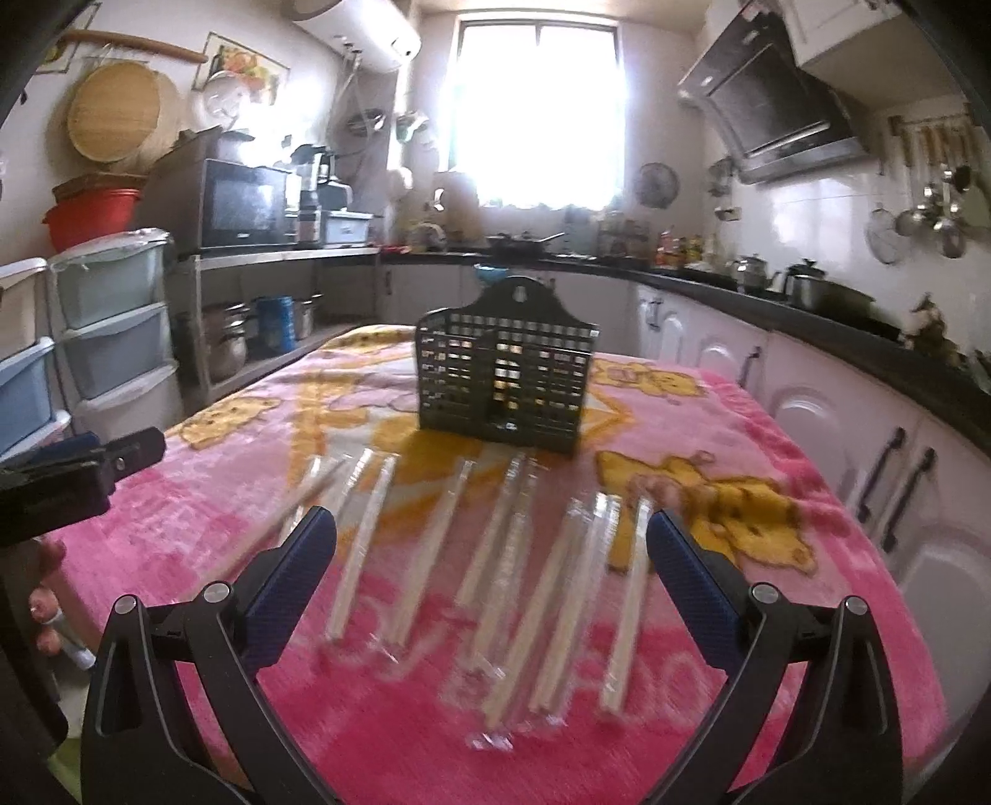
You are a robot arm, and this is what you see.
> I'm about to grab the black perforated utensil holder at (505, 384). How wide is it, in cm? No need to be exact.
Close to 18 centimeters.
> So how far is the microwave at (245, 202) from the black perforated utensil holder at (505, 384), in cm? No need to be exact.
105 centimeters
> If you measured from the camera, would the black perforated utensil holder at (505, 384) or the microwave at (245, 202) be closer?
The black perforated utensil holder is the nearer one.
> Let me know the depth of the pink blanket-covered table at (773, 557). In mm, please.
223 millimeters from the camera.
